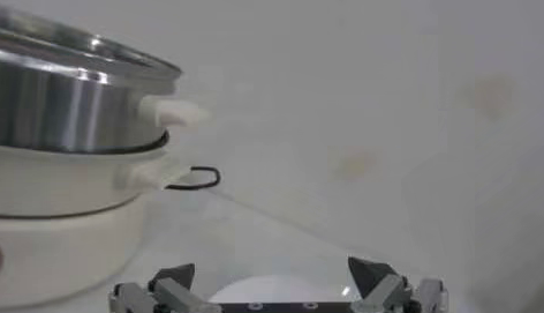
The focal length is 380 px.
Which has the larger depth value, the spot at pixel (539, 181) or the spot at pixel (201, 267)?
the spot at pixel (539, 181)

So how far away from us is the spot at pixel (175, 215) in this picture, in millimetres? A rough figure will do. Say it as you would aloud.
five hundred ninety millimetres

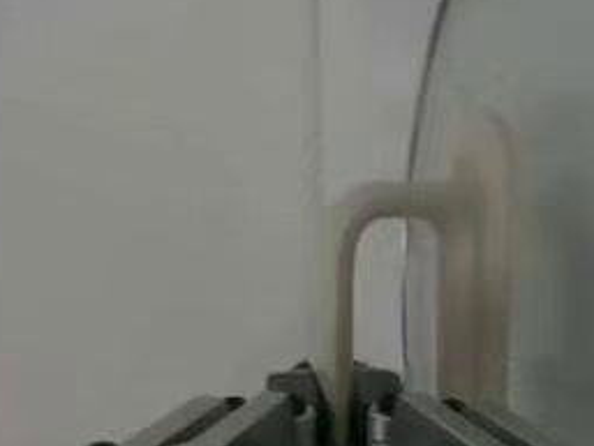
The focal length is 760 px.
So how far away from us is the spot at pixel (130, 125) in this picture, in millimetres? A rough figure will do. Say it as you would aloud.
five hundred thirty-four millimetres

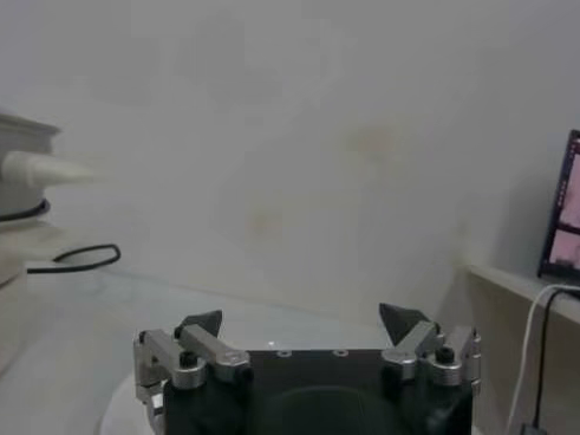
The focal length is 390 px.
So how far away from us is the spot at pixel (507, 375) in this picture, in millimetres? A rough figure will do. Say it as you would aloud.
seven hundred sixty-five millimetres

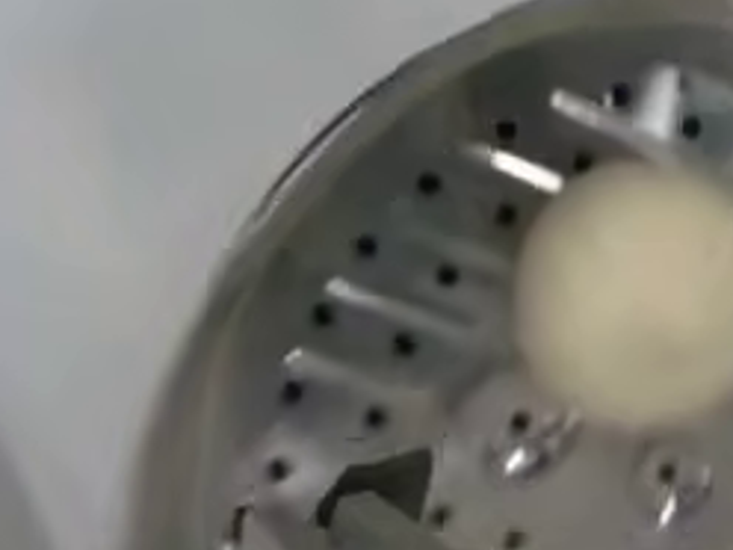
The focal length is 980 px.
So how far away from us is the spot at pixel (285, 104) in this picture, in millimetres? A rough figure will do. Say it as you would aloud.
four hundred twenty-six millimetres

